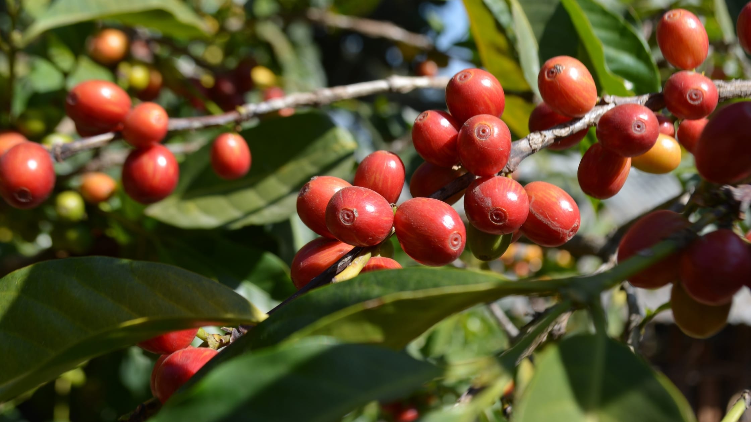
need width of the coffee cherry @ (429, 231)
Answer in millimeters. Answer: around 14 mm
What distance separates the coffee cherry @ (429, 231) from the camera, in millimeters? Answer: around 124 mm
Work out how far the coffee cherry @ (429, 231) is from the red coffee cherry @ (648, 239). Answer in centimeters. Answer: around 3.6 cm
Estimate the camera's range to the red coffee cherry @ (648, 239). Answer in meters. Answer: around 0.117 m
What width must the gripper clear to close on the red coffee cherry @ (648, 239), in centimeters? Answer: around 1.3 cm
